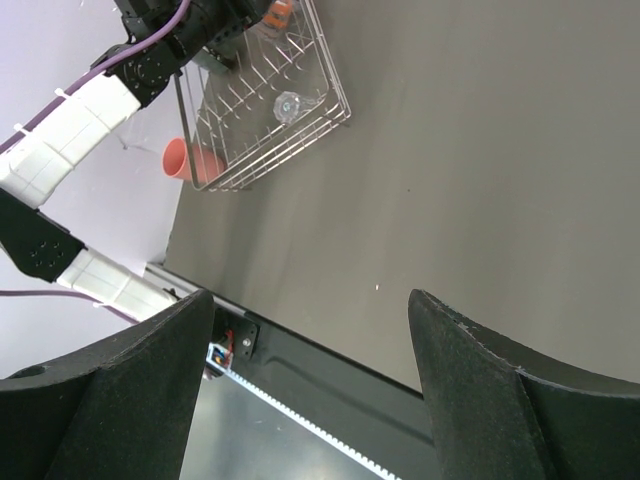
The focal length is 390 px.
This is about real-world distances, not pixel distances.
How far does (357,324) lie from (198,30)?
0.470m

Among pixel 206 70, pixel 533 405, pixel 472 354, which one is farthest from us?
pixel 206 70

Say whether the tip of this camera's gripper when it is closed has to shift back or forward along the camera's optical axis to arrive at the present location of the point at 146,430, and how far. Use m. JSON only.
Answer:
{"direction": "back", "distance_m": 0.060}

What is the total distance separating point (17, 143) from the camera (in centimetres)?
44.1

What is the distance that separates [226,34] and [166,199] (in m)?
0.484

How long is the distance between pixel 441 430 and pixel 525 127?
485 millimetres

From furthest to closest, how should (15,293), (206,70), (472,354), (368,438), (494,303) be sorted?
(206,70) → (15,293) → (368,438) → (494,303) → (472,354)

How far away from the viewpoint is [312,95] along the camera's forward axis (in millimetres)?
686

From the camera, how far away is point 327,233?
2.132 ft

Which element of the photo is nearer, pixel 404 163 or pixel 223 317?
pixel 404 163

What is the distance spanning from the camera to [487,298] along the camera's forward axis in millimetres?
497

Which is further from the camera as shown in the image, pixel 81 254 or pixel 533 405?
pixel 81 254

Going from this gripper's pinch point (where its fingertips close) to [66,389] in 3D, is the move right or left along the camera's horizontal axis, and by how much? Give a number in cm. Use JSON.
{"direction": "left", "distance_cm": 3.7}

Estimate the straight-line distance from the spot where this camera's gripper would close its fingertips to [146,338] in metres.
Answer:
0.067

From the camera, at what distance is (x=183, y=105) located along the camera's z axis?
0.755m

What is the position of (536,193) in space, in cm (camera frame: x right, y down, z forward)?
(26.5, -6.1, 47.6)

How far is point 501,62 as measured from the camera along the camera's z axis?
1.692 ft

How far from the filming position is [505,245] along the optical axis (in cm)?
49.0

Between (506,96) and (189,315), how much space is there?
526 millimetres

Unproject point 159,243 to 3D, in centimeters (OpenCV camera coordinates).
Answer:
(-39.8, 0.0, 96.9)

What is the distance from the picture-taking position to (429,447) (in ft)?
1.691

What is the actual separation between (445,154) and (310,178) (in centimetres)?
23.6

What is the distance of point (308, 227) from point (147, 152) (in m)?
0.468

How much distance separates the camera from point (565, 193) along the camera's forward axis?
0.458m

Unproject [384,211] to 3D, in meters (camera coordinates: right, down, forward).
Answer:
(0.098, -0.048, 0.593)

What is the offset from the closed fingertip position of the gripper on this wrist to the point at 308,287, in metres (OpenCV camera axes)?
(-0.015, 0.054, 0.512)

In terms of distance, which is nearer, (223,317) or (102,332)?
(223,317)
